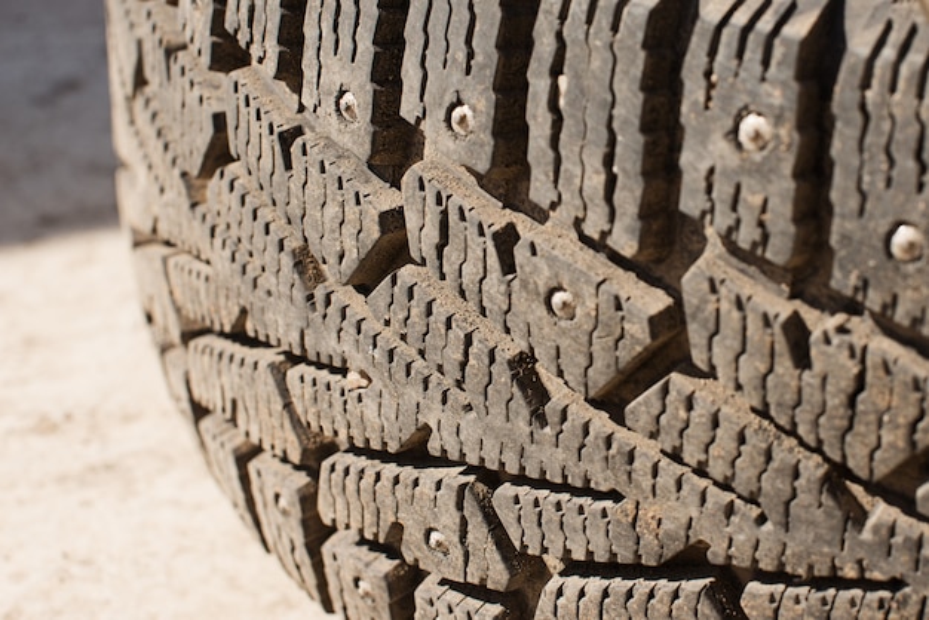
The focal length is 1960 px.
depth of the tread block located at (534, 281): 35 cm
